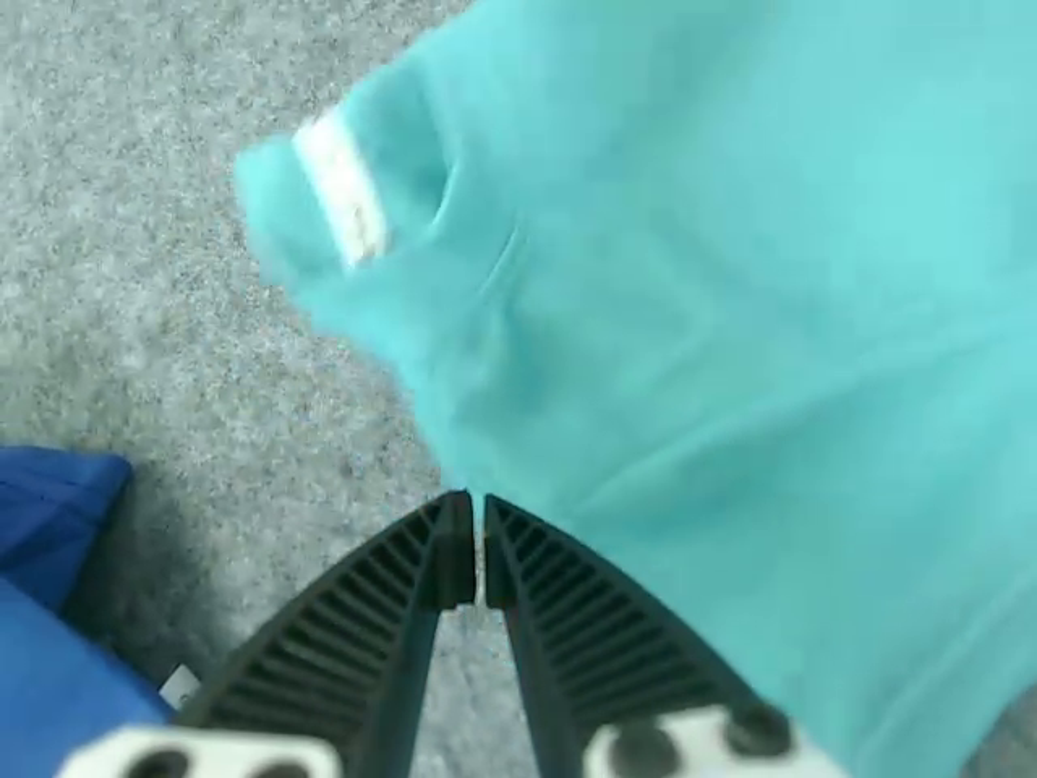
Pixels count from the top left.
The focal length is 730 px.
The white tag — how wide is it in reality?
About 0.6 inches.
